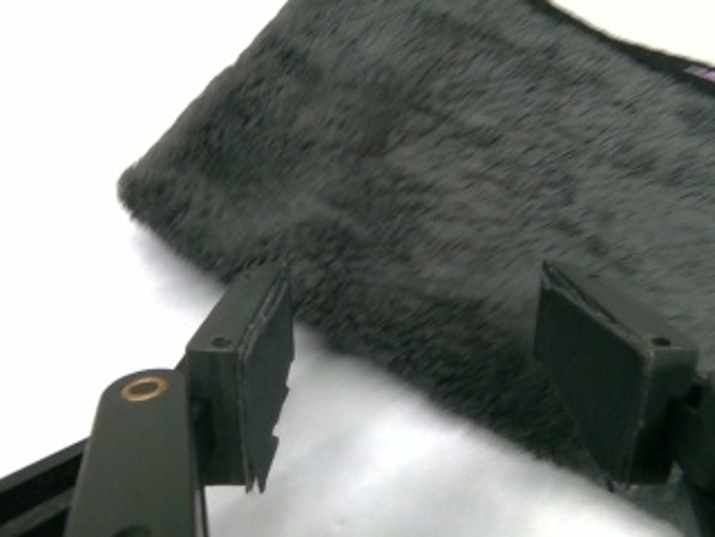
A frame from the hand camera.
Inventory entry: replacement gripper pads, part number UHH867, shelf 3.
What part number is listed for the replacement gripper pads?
The part number listed is UHH867.
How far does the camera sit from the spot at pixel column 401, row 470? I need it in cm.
11.6 cm
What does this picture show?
A dark grey fuzzy item lies on a white surface, with the two black jaws of a gripper in front of it.
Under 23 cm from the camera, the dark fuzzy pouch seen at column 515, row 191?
yes
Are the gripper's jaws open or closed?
They are open.
